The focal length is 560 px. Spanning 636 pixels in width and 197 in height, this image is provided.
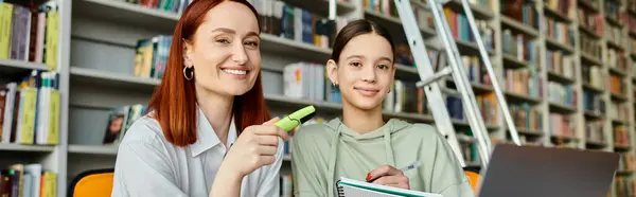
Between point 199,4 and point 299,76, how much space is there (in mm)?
1748

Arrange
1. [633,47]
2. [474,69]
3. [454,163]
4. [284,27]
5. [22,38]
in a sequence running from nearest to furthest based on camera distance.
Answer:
[454,163]
[22,38]
[284,27]
[474,69]
[633,47]

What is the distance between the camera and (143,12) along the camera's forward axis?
2289 millimetres

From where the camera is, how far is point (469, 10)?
2.62 meters

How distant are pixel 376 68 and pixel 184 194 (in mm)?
661

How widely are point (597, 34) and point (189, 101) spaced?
19.0ft

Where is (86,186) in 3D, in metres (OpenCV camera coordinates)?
(-0.47, 0.18, 1.14)

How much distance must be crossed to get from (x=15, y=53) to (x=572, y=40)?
16.3ft

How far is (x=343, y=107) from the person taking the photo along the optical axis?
1.49 meters

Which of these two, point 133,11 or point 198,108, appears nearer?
point 198,108

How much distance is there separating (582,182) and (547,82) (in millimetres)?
4460

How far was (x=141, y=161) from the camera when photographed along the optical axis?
3.15 feet

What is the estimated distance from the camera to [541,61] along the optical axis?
16.1 ft

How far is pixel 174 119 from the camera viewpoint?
3.48 ft

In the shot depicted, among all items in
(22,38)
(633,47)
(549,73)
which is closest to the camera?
(22,38)

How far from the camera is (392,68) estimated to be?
1.50m

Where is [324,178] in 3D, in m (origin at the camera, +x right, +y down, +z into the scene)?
(0.02, 0.20, 1.36)

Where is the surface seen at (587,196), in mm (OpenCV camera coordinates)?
(487, 177, 1007)

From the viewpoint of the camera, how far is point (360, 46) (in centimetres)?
147

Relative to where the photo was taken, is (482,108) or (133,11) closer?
(133,11)

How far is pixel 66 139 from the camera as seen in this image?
201cm

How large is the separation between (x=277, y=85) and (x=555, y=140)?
125 inches

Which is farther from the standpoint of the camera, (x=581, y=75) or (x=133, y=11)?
(x=581, y=75)
